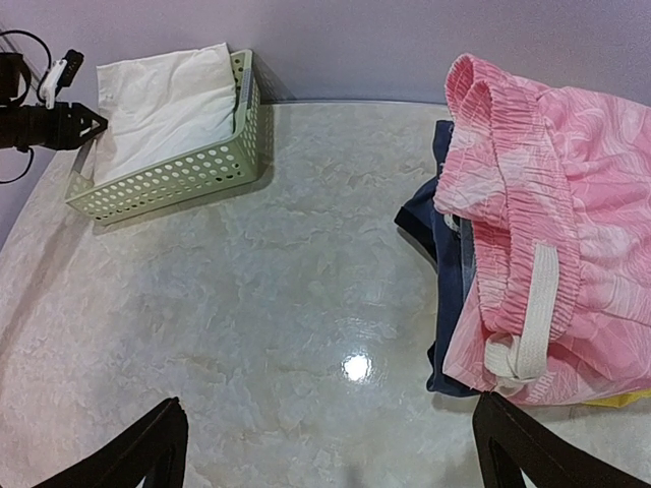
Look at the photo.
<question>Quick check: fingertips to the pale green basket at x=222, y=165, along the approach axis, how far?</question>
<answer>32.2 cm</answer>
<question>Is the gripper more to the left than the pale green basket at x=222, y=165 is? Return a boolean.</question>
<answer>false</answer>
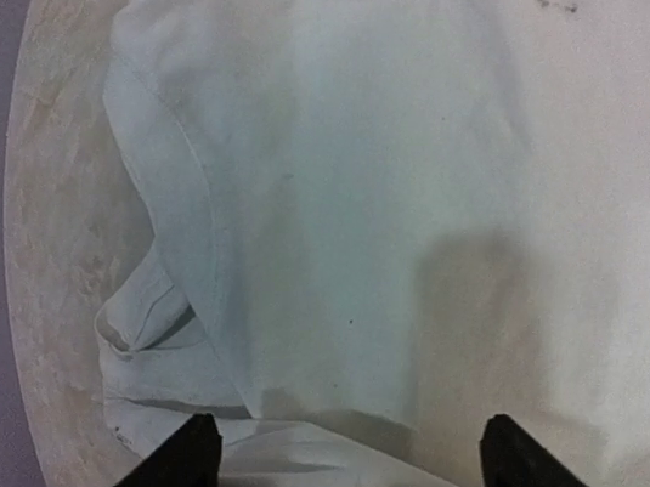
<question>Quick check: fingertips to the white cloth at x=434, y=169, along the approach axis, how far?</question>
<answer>7.0 cm</answer>
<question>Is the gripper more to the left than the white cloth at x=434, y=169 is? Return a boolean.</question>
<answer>true</answer>
